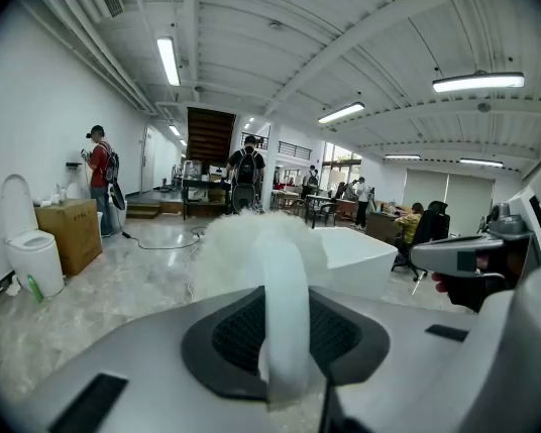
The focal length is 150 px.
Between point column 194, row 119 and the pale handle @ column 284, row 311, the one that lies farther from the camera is point column 194, row 119.
